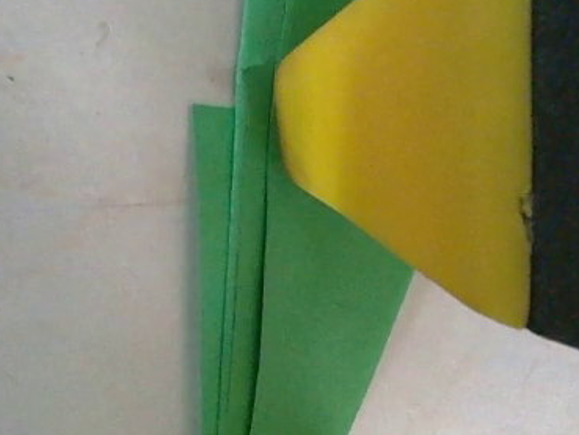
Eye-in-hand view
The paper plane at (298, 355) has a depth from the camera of 88 mm.
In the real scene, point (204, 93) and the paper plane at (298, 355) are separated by 38 mm, point to point.
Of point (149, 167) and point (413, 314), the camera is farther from point (413, 314).
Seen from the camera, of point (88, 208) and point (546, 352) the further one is point (546, 352).
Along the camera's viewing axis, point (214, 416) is 82 mm out.
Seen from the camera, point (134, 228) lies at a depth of 76 mm.
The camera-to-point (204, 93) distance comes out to 80 mm.
